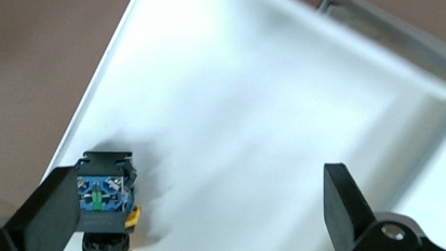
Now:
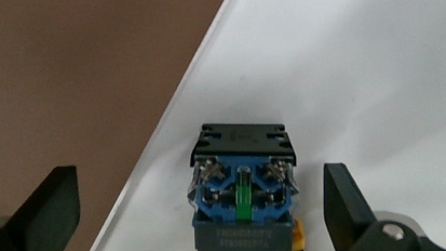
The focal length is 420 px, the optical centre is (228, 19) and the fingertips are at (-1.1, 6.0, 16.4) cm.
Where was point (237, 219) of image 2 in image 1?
[93, 209]
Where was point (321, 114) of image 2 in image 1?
[155, 146]
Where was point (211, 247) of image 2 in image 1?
[80, 224]
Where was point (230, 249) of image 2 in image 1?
[90, 225]
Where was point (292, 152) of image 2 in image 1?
[125, 172]
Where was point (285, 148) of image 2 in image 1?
[120, 172]
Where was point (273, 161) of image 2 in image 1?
[112, 179]
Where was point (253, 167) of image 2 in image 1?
[101, 182]
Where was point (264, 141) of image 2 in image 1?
[110, 166]
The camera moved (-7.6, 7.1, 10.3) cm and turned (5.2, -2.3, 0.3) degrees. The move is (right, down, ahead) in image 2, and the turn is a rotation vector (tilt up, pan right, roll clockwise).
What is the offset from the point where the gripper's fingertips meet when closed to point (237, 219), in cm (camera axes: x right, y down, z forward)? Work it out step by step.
In image 1: (93, 209)
Lens distortion: small
With the camera's turn undone = (93, 209) rotated by (-5.2, 2.3, -0.3) degrees = (107, 255)
Parallax in x = 107 - 237 = -130 px
Pixels from centre = 107 - 228 = -121 px
Depth = (focal length · move right - pixels from centre · move ahead) / parallax = (420 · (-7.6) - (-121) · 10.3) / (-130) = (-3192 - (-1246.3)) / (-130) = -1945.7 / (-130) = 15.0 cm
Right of the camera = (x - centre x) · depth / focal length = (237 - 228) · 15.0 / 420 = 0.3 cm
Down from the camera = (y - centre y) · depth / focal length = (219 - 19) · 15.0 / 420 = 7.1 cm
Offset = (right, down, depth) - fingertips = (0.3, 7.1, 15.0) - (-1.1, 6.0, 16.4) = (1.4, 1.1, -1.4) cm
Would the fingertips close on that exact spot? maybe
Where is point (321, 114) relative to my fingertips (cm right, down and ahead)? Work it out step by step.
In image 1: (155, 146)
Lens distortion: small
With the camera's turn undone = (155, 146) rotated by (-5.2, 2.3, -0.3) degrees = (171, 188)
Parallax in x = 171 - 321 = -150 px
Pixels from centre = 171 - 228 = -57 px
Depth = (focal length · move right - pixels from centre · move ahead) / parallax = (420 · (-7.6) - (-57) · 10.3) / (-150) = (-3192 - (-587.1)) / (-150) = -2604.9 / (-150) = 17.4 cm
Right of the camera = (x - centre x) · depth / focal length = (321 - 228) · 17.4 / 420 = 3.9 cm
Down from the camera = (y - centre y) · depth / focal length = (114 - 19) · 17.4 / 420 = 3.9 cm
Offset = (right, down, depth) - fingertips = (3.9, 3.9, 17.4) - (-1.1, 6.0, 16.4) = (5.0, -2.1, 1.0) cm
Would the fingertips close on that exact spot? no
